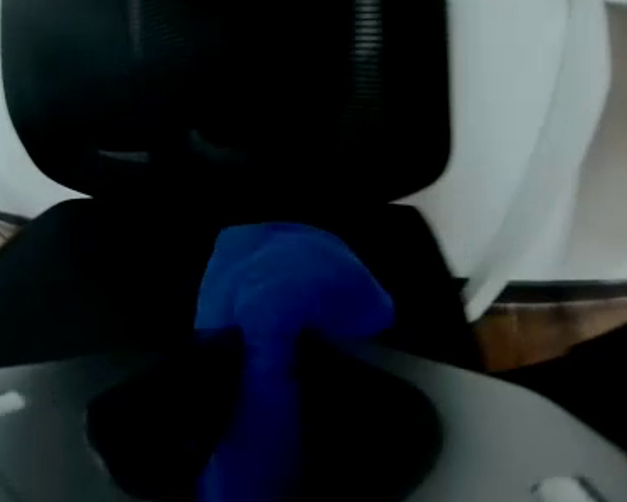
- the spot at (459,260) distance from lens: 453mm
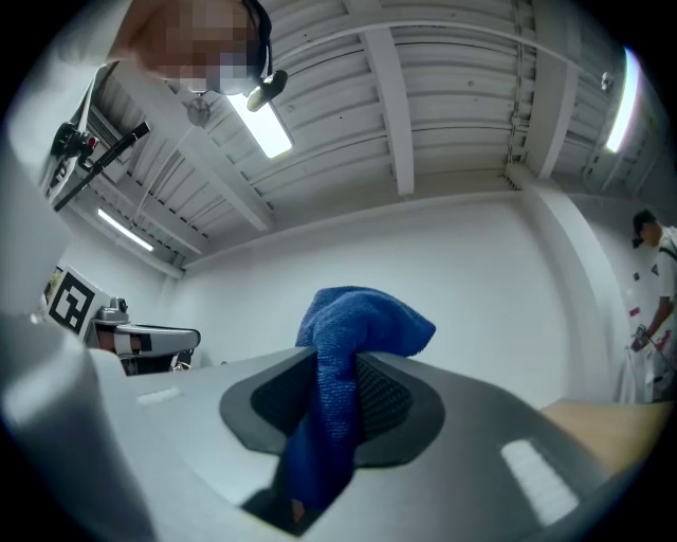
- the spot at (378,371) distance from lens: 74mm
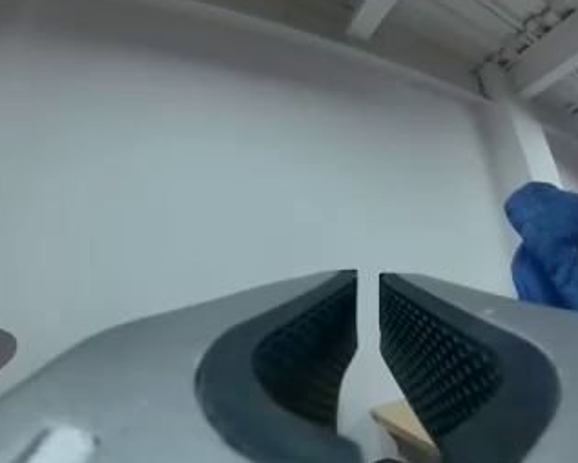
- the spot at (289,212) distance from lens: 1120mm
